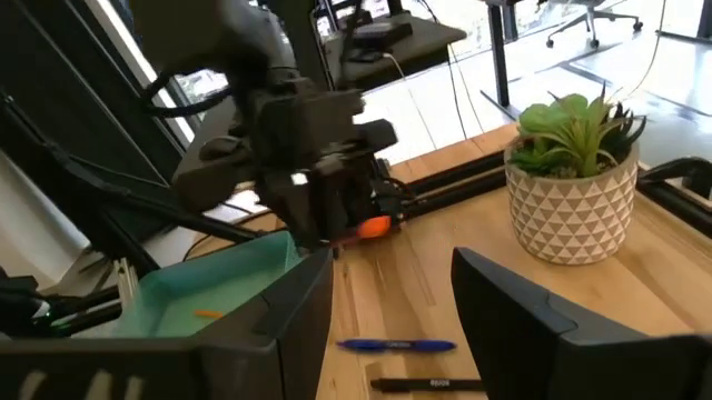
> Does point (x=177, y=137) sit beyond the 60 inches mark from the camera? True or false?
true
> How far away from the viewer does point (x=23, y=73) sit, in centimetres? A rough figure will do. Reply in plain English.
Point (x=23, y=73) lies at roughly 243 centimetres from the camera.
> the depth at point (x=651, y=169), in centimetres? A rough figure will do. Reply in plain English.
Point (x=651, y=169) has a depth from the camera of 47 centimetres.
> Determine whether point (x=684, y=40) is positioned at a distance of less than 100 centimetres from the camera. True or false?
false
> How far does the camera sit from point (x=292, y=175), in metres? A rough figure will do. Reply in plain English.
Measured from the camera, point (x=292, y=175) is 0.25 metres away.
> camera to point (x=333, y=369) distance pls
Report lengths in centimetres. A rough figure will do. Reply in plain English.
Point (x=333, y=369) sits 42 centimetres from the camera.
